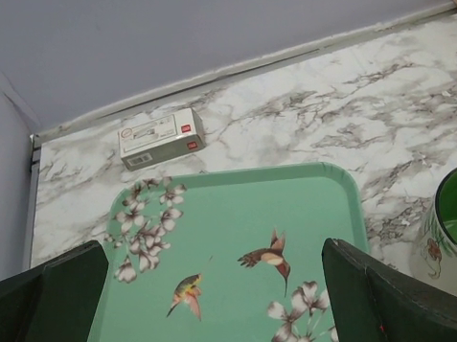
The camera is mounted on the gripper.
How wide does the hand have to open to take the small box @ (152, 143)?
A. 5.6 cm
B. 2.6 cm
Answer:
A
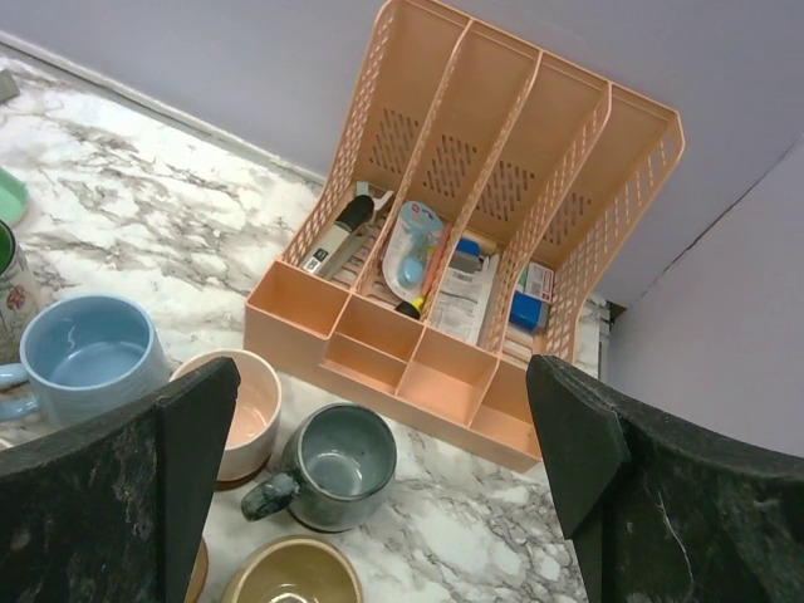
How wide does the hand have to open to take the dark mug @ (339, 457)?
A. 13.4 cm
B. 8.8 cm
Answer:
B
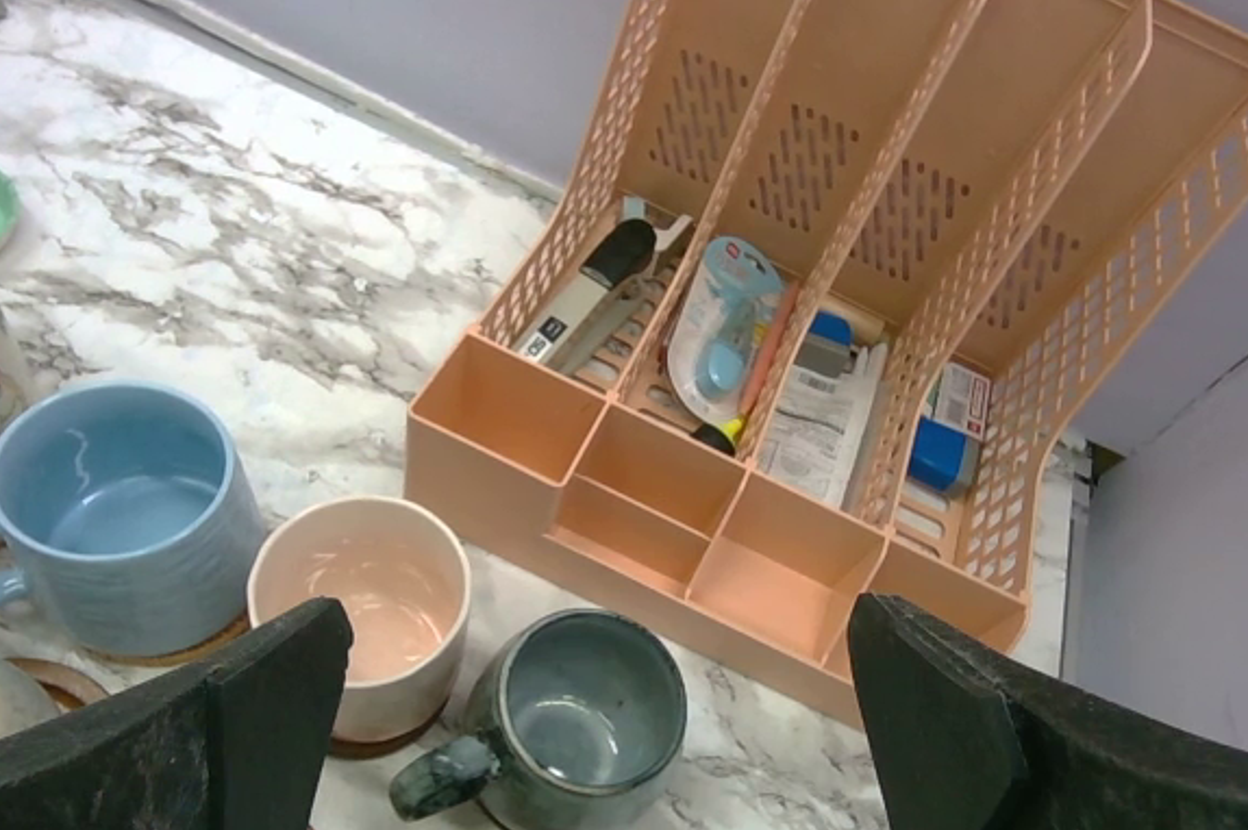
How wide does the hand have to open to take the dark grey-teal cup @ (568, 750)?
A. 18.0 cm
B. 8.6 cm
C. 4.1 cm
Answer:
B
